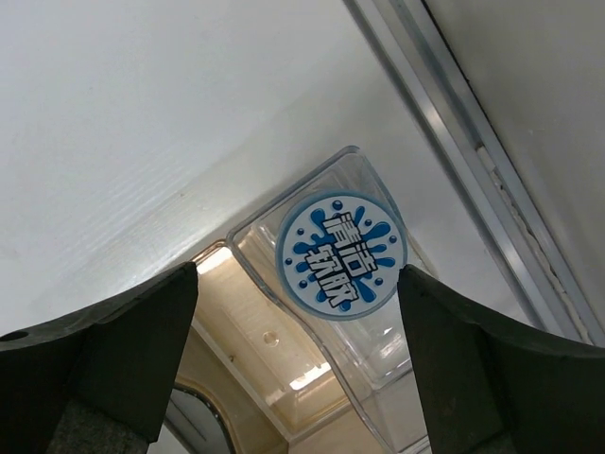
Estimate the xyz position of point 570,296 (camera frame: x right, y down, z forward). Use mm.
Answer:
(220, 61, 312)

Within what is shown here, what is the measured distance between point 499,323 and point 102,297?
0.854ft

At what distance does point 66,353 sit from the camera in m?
0.071

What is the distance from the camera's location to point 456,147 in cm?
25.8

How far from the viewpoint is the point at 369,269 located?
179mm

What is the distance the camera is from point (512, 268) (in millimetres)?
273

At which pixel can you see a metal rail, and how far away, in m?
(473, 151), 0.288 m

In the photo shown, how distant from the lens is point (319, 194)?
0.174 metres

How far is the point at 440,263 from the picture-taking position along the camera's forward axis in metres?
0.256

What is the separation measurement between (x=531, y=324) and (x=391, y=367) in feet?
0.348

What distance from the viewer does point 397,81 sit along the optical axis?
24.1cm

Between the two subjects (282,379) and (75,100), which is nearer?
(75,100)

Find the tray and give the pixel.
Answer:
(285, 204)

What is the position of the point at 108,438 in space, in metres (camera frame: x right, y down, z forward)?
(-0.048, 0.051, 0.087)

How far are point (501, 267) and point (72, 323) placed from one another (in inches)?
10.19

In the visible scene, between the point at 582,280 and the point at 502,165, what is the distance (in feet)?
0.395

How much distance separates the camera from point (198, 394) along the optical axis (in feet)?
0.726

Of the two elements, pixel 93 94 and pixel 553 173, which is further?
pixel 553 173

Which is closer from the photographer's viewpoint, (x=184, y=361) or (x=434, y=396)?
(x=434, y=396)
